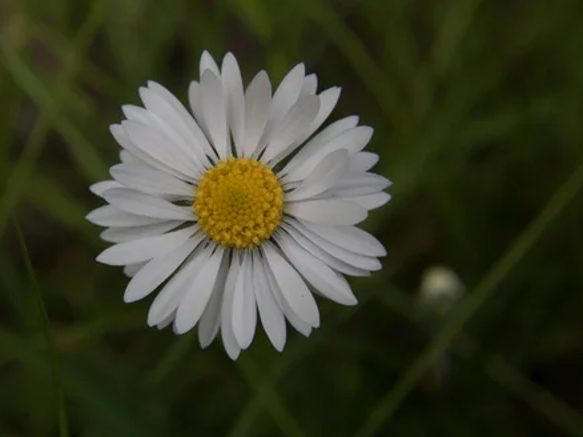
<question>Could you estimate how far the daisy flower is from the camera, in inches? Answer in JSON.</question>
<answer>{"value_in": 4.0}</answer>
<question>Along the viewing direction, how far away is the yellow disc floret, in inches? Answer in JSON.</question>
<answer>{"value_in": 4.0}</answer>
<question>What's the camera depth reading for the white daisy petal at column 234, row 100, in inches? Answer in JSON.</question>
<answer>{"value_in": 3.9}</answer>
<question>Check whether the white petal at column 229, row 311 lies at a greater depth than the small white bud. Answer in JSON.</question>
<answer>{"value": false}</answer>
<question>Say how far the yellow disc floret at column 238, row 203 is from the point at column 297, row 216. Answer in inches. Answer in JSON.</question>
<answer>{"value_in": 0.2}</answer>
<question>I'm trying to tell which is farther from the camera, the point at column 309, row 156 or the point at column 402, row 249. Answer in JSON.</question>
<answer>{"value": "point at column 402, row 249"}</answer>
